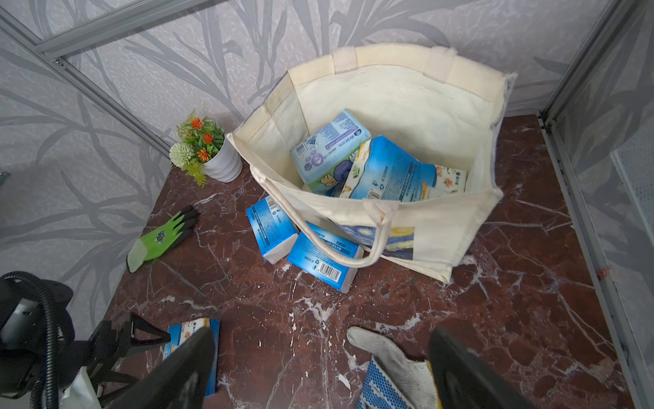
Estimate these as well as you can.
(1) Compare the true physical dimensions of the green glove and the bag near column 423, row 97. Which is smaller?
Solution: green glove
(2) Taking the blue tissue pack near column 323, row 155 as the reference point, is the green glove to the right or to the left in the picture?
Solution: left
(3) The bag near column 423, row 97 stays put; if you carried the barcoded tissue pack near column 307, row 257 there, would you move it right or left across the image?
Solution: right
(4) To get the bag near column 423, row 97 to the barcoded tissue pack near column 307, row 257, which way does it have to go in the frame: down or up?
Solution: down
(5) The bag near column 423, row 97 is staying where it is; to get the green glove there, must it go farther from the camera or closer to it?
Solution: closer
